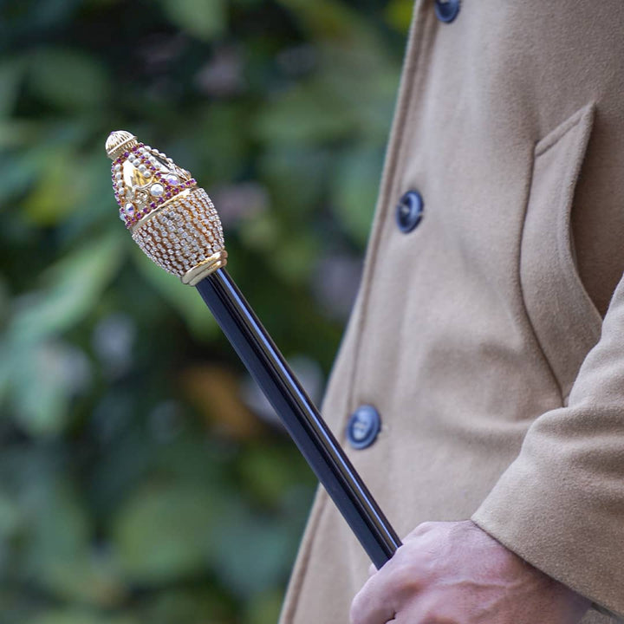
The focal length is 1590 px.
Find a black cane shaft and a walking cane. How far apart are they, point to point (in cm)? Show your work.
Black cane shaft: at (298, 417), depth ≈ 101.8 cm
Walking cane: at (203, 265), depth ≈ 100.9 cm
Gap across the image ≈ 11.4 cm
Depth gap = 101.8 - 100.9 = 0.9 cm
Total distance = sqrt(gap across the image^2 + depth gap^2) = sqrt(11.4^2 + 0.9^2) = 11.4 cm
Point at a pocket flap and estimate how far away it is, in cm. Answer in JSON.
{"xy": [556, 254], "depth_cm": 103.8}
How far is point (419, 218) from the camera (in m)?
1.185
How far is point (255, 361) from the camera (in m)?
1.018
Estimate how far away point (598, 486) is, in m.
0.960
